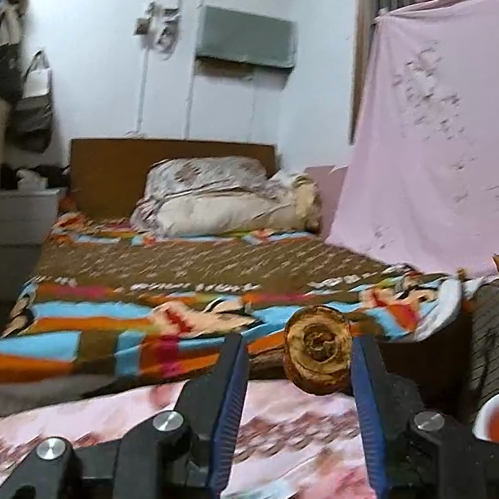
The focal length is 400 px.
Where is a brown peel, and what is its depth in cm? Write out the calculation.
Location: (316, 357)
Edge pixels: (313, 394), (321, 306)
Span in pixels = √((321 - 313)² + (394 - 306)²) = 88 px
Actual span ≈ 2.9 cm
Depth = focal length × actual span / span in pixels = 400 × 2.9 / 88 = 13.2 cm
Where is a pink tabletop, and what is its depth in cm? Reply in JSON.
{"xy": [303, 437], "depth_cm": 30.5}
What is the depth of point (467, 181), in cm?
139.9
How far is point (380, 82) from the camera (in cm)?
183.5
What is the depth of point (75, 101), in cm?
215.8
